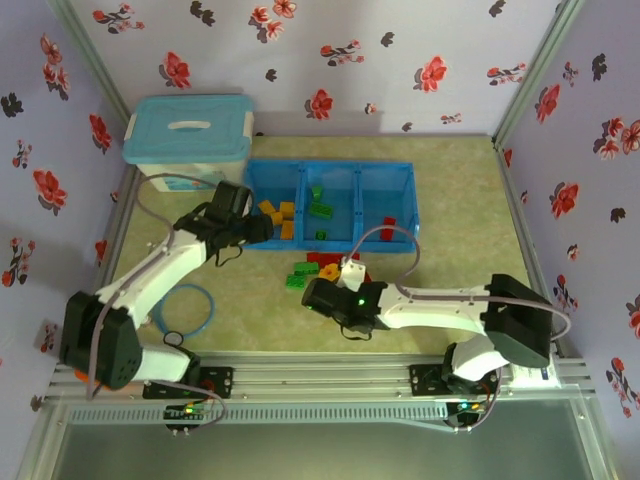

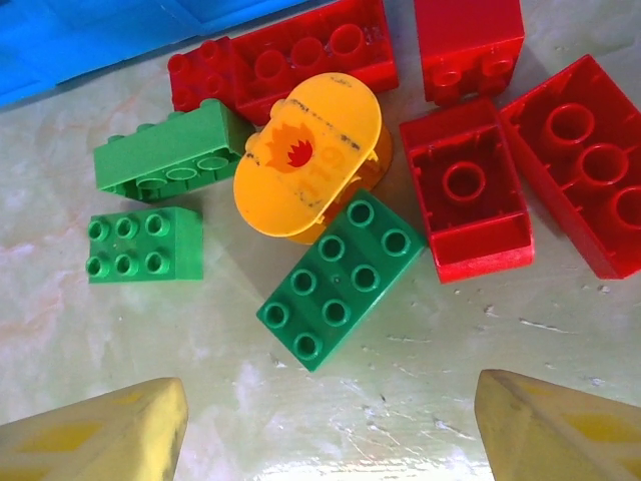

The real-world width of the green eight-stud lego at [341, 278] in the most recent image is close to 31 millimeters.
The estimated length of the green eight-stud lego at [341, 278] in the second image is 63 millimeters.
